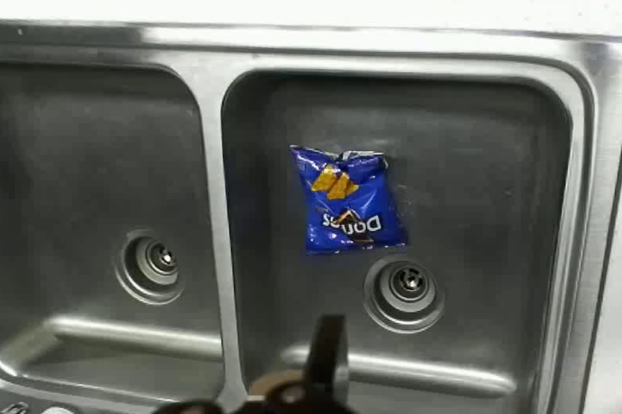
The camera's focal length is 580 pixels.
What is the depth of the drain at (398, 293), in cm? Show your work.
Physical size ≈ 10.8 cm
Edges: (364, 293), (442, 293)
Apparent size = 442 − 364 = 78 px
Distance from the camera = focal length × physical size / apparent size = 580 × 10.8 / 78 = 80.3 cm
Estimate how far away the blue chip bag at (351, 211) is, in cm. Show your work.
Physical size ≈ 11.7 cm
Edges: (342, 153), (357, 248)
Apparent size = √((357 − 342)² + (248 − 153)²) = 96 px
Distance from the camera = focal length × physical size / apparent size = 580 × 11.7 / 96 = 70.7 cm
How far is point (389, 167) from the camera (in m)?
0.716
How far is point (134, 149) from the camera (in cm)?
77.8
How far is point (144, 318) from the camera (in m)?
0.877
